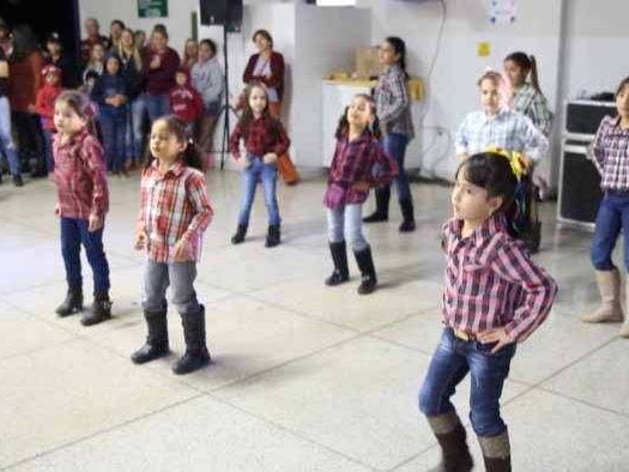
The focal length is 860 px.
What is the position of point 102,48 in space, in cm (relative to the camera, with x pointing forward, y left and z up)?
(1076, 264, 234)

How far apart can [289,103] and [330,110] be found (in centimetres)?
50

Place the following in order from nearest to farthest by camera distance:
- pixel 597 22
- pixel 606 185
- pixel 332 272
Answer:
pixel 606 185 → pixel 332 272 → pixel 597 22

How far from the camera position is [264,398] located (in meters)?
3.99

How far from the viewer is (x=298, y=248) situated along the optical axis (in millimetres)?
6872

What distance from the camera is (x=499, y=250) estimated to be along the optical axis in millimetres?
2703

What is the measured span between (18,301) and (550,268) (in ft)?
12.1

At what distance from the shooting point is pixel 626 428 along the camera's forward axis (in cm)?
364

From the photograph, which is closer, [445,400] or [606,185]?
[445,400]

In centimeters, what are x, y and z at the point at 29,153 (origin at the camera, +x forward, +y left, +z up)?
(1065, 351, 101)

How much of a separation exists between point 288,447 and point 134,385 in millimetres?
1002

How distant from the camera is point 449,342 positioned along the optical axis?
2883 mm

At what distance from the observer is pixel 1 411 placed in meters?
3.85

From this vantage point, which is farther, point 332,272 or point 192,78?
point 192,78

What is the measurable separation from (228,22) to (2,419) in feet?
23.9

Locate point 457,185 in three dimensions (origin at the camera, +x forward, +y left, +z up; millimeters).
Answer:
(2776, -459, 164)

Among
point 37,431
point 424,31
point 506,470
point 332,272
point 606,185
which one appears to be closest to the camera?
point 506,470

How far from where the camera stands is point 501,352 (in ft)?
9.12

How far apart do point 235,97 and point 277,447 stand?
25.2 ft

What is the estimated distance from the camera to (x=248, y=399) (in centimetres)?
398

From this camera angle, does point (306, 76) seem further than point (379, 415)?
Yes

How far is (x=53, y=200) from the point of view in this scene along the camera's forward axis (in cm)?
884

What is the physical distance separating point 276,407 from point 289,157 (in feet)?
21.5
